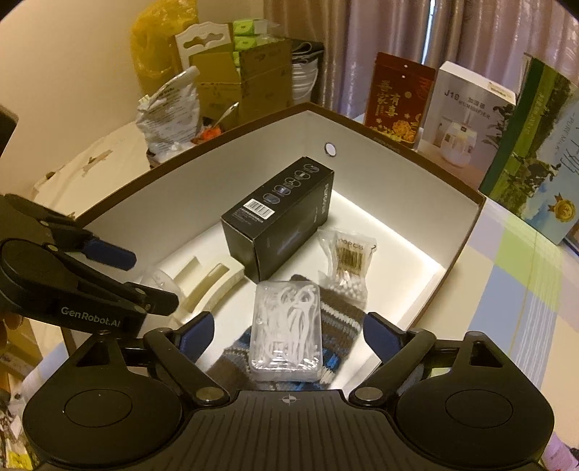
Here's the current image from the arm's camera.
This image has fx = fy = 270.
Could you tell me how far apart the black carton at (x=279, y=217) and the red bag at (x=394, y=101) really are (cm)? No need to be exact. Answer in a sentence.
Going straight from the black carton at (x=279, y=217) to the red bag at (x=394, y=101) covers 34 cm.
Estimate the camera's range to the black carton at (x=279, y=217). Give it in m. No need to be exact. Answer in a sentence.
The black carton at (x=279, y=217) lies at roughly 0.24 m from the camera.
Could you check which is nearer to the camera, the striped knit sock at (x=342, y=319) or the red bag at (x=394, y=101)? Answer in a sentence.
Comparing the striped knit sock at (x=342, y=319) with the red bag at (x=394, y=101), the nearer to the camera is the striped knit sock.
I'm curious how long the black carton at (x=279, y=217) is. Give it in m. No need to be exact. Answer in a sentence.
The longest side of the black carton at (x=279, y=217) is approximately 0.13 m.
